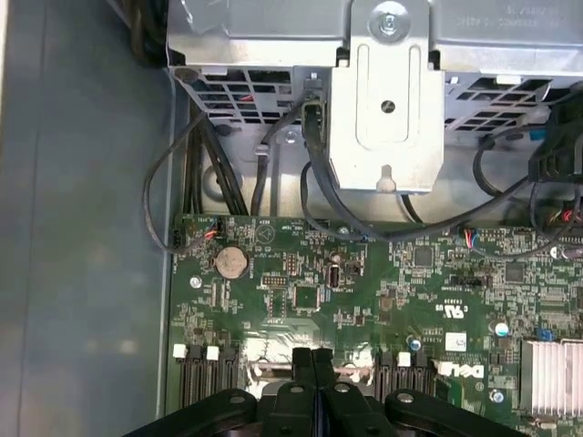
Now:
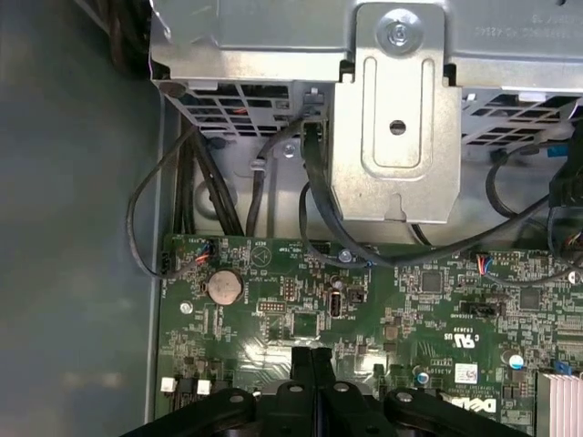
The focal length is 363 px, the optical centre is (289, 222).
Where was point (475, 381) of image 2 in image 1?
[464, 349]
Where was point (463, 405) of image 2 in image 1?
[453, 373]
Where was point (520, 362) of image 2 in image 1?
[505, 330]
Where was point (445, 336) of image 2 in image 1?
[437, 307]
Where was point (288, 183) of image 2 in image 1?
[290, 167]
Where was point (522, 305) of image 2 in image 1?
[507, 278]
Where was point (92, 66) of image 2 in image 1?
[115, 54]
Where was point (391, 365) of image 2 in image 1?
[386, 334]
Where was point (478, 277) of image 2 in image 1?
[467, 252]
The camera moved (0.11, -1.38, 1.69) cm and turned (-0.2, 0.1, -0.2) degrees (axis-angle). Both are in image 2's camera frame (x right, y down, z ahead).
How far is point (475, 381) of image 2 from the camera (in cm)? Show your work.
In image 1: (464, 349)
Lens distortion: small
With the camera's turn undone = (464, 349) rotated by (0.2, -0.1, 0.2) degrees = (463, 348)
Shift in y = 348 - 381 = -33 px
Pixels from centre = 348 - 222 = 126 px
Depth = (focal length * move down - pixels from centre * move ahead) / shift = (363 * (-1.38) - 126 * 1.69) / (-33) = (-500.94 - 212.94) / (-33) = -713.88 / (-33) = 21.6 cm
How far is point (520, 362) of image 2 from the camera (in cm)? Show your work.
In image 1: (505, 330)
Lens distortion: small
With the camera's turn undone = (505, 330) rotated by (0.2, -0.1, 0.2) degrees = (504, 329)
Shift in y = 329 - 362 = -33 px
Pixels from centre = 329 - 222 = 107 px
Depth = (focal length * move down - pixels from centre * move ahead) / shift = (363 * (-1.38) - 107 * 1.69) / (-33) = (-500.94 - 180.83) / (-33) = -681.77 / (-33) = 20.7 cm
